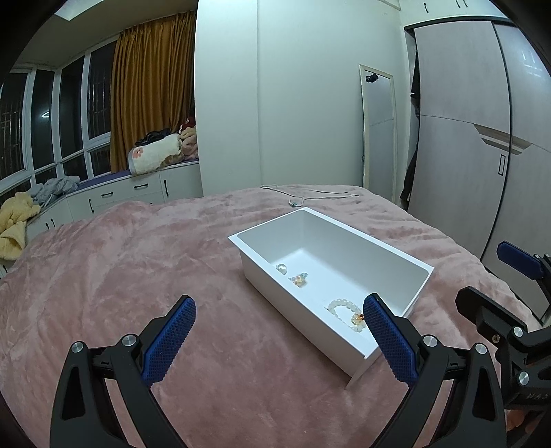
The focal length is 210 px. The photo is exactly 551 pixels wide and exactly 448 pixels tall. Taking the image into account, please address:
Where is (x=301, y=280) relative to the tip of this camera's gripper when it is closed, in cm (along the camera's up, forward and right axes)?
(-4.5, 25.8, 4.5)

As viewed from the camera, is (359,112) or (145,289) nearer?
(145,289)

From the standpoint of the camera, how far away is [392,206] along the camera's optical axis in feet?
2.12

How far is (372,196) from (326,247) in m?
0.46

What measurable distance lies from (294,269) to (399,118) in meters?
1.82

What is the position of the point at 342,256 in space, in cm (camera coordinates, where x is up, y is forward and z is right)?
(-3.5, 38.8, 12.4)

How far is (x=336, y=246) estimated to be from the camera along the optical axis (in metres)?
0.39

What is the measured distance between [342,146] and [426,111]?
2.932 ft

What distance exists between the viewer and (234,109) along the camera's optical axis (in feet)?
3.54

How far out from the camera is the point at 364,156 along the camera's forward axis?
1459 mm

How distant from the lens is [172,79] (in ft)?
4.50

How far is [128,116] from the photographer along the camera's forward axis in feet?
4.64

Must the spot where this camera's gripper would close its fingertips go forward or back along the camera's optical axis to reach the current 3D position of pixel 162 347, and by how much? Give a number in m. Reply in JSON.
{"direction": "back", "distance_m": 0.062}

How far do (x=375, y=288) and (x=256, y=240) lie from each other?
238mm

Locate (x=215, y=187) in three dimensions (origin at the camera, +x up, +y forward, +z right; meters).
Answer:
(0.316, 1.278, -0.395)

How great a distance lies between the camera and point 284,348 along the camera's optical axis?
10.53 inches

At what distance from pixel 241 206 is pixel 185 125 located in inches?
51.12

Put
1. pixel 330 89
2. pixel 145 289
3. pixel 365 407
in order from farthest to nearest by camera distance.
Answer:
pixel 330 89
pixel 145 289
pixel 365 407

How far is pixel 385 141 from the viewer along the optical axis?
4.812 ft

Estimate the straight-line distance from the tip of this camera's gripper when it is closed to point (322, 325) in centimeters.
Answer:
12.2

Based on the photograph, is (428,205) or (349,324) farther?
(428,205)

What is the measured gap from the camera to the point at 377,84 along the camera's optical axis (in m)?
1.24

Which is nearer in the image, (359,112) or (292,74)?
(292,74)

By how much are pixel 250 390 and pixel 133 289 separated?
0.29 meters

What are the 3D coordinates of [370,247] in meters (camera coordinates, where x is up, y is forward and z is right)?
(-0.017, 0.326, 0.153)

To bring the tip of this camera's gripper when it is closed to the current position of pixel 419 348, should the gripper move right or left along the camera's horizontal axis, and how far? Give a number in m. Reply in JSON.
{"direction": "right", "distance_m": 0.057}

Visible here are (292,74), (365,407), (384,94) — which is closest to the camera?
(365,407)
